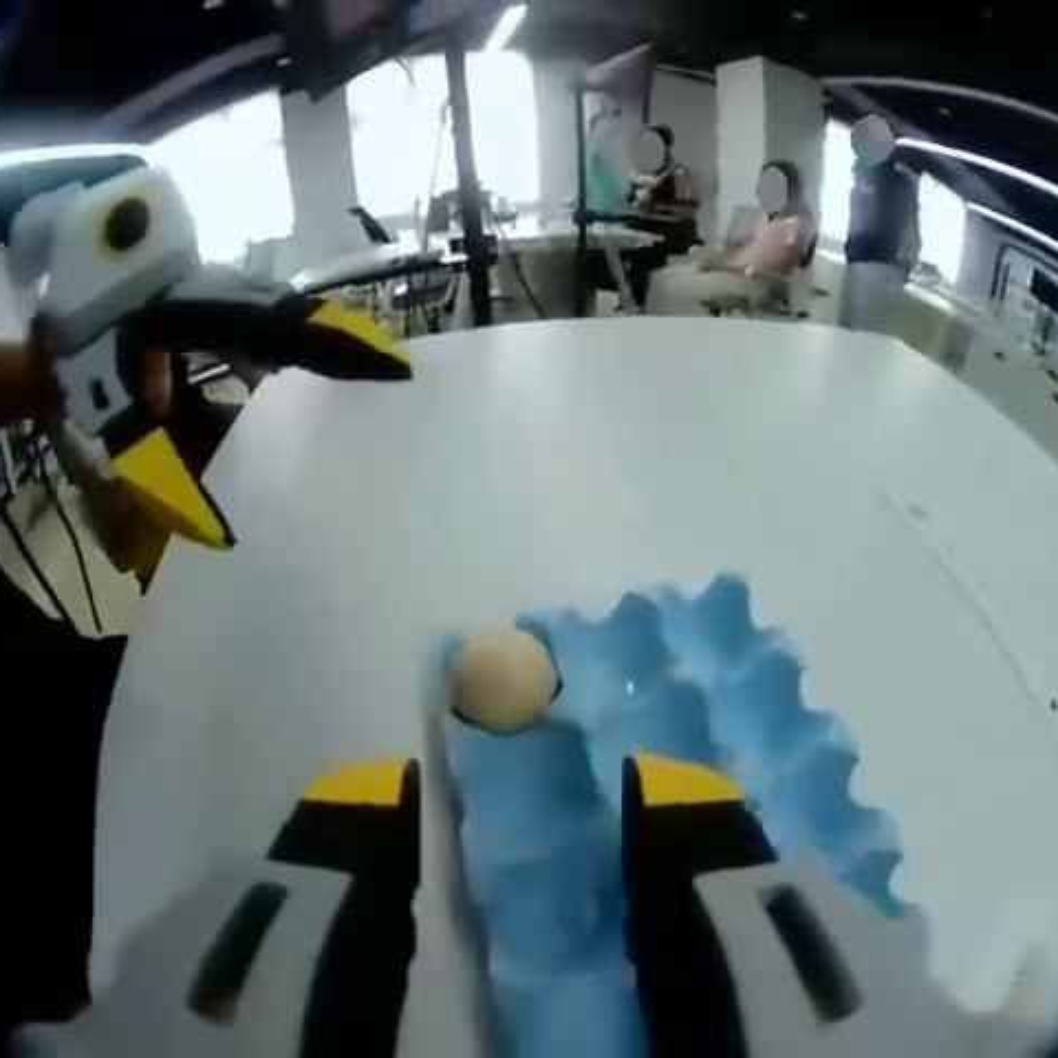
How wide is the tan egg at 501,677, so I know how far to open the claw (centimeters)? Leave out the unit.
4.1

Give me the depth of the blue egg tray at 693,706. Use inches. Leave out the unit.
6.2

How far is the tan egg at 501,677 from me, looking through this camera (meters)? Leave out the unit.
0.153

